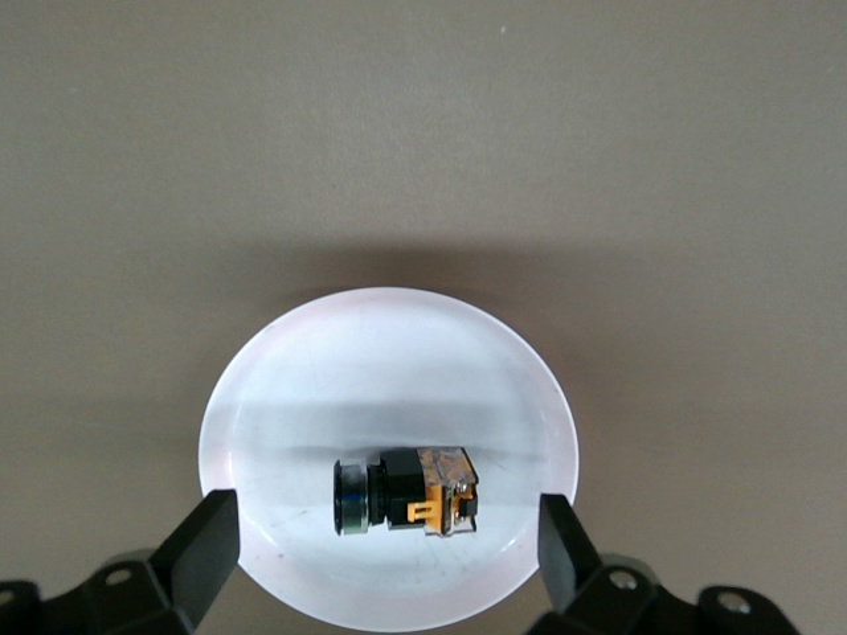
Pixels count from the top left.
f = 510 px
For the tool tip to get to the plate @ (x=363, y=371), move it 2 centimeters left, 2 centimeters up and 10 centimeters forward.
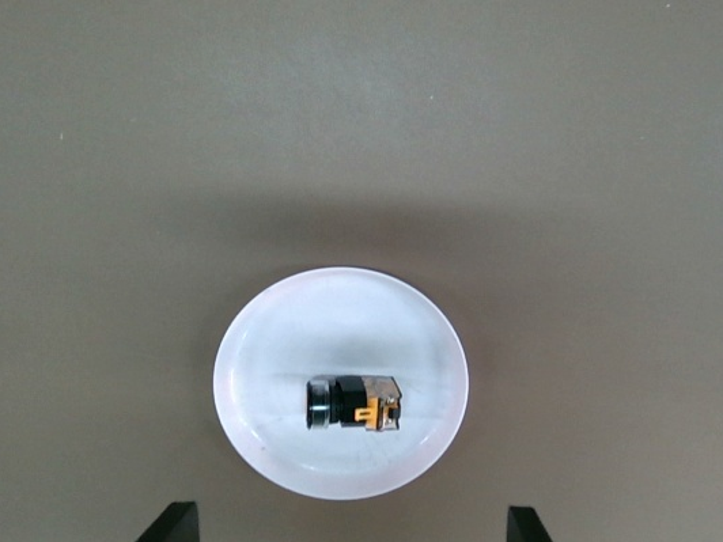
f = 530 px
For the tool tip to get to the plate @ (x=329, y=319), move it 3 centimeters left, 4 centimeters up and 23 centimeters forward.
